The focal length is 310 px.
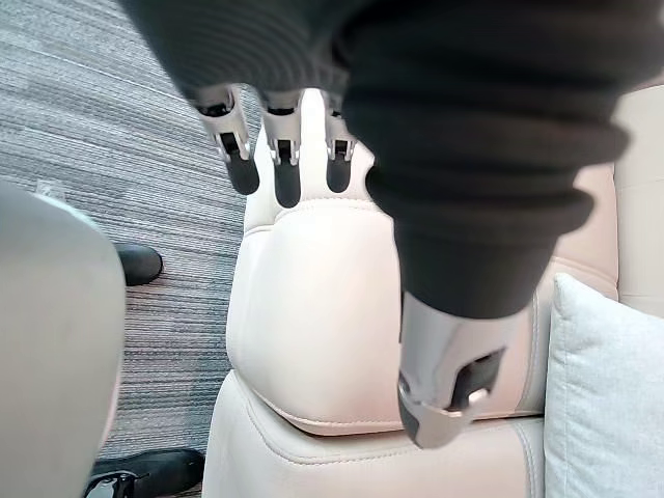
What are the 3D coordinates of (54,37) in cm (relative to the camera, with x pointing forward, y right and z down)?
(51.1, -46.8, -35.8)

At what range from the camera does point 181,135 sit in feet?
1.900

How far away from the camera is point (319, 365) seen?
0.835 ft

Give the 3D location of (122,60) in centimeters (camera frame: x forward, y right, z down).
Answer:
(55.1, -37.8, -34.1)

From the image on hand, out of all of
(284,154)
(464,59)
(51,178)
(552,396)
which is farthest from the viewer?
(51,178)

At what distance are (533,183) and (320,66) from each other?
0.155ft

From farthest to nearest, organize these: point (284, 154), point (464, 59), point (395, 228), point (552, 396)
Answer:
1. point (552, 396)
2. point (284, 154)
3. point (395, 228)
4. point (464, 59)

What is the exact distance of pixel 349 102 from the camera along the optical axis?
6.2 centimetres

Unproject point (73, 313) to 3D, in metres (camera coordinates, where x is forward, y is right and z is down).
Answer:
(0.136, -0.115, 0.024)

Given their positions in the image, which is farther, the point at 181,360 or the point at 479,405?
the point at 181,360

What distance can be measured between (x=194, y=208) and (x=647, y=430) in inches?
26.35

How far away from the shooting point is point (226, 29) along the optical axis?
6.2 centimetres

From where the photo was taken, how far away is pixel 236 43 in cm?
6.5

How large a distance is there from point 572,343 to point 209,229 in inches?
22.30

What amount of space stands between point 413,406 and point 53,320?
0.145 meters

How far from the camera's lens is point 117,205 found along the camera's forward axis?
20.69 inches

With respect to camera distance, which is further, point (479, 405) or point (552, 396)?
point (552, 396)

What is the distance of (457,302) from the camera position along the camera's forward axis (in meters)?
0.067

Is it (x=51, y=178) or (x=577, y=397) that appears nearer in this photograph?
(x=577, y=397)

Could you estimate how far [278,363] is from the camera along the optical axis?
0.276 meters

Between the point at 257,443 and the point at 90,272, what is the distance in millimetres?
222

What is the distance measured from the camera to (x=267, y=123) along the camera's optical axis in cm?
14.4

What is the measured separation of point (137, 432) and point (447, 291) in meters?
0.630
